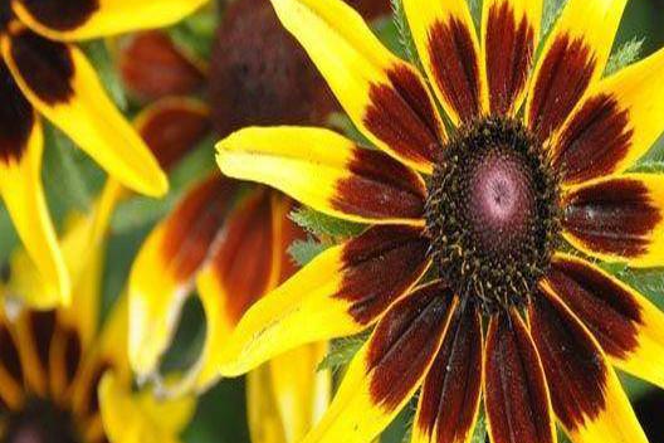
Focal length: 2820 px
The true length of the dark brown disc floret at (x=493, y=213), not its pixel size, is 0.8 in.
